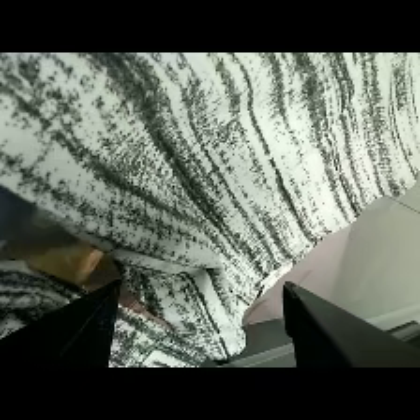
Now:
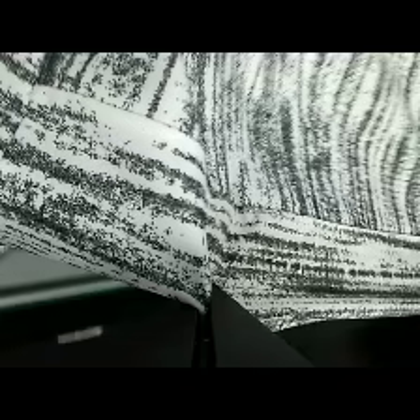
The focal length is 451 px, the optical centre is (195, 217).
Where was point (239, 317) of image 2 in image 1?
on the gripper
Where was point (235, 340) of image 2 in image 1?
on the gripper
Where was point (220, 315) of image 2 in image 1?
on the gripper
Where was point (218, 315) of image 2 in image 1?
on the gripper
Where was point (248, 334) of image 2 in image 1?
on the gripper
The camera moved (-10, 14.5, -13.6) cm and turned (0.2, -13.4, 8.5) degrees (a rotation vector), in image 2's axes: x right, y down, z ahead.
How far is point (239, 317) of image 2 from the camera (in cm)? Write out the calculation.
Match in image 1: it moves with the camera, so can't triangulate
Depth ≈ 12.9 cm
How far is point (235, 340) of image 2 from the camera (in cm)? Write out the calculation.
Match in image 1: it moves with the camera, so can't triangulate
Depth ≈ 11.8 cm
